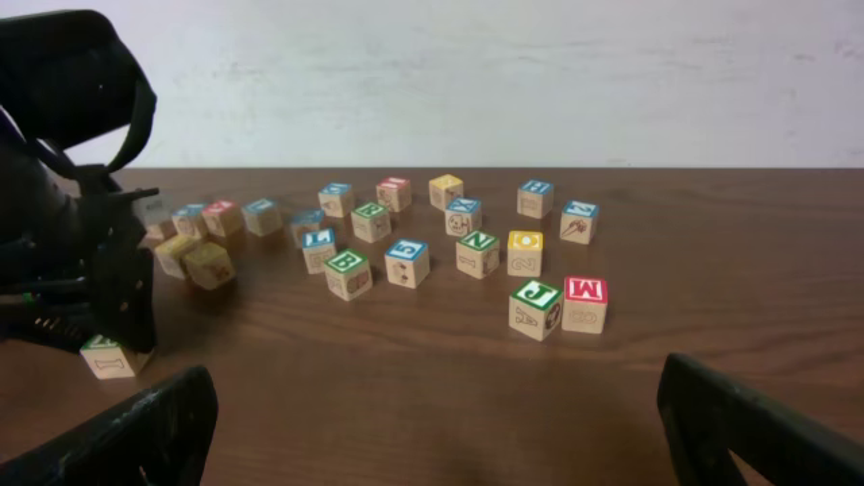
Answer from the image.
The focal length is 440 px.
If the small wooden cube @ 535,299 is the target, is a leftward correction in the camera view the wrong move?
yes
Would pushing the small wooden cube @ 535,299 toward the gripper mean moving it rightward in the camera's view?
no
